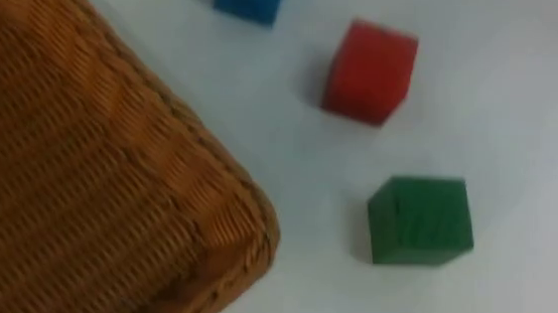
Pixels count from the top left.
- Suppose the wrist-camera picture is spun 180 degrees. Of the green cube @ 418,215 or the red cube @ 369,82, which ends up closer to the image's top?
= the green cube
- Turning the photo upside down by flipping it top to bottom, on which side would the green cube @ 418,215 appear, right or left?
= right
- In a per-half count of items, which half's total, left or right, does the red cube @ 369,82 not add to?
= left
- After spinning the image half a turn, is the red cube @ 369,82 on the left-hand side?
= yes
